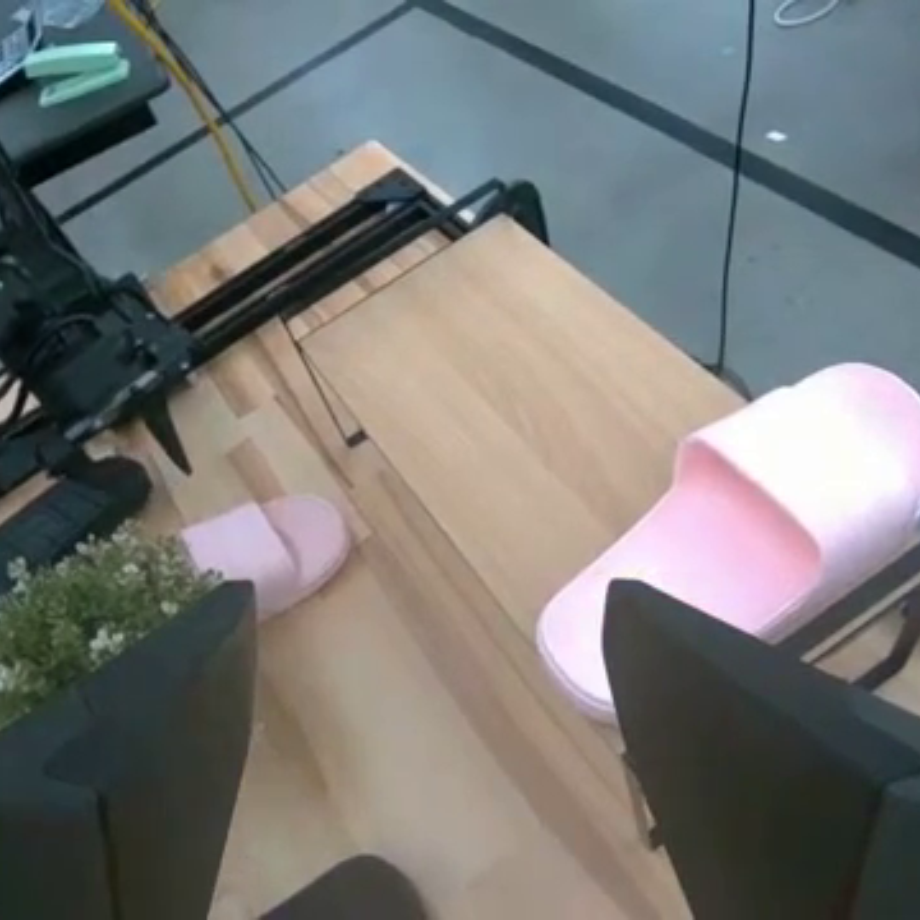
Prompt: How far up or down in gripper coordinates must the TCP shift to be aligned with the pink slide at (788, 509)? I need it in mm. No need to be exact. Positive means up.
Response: -100

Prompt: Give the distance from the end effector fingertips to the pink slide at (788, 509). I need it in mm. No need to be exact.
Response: 337

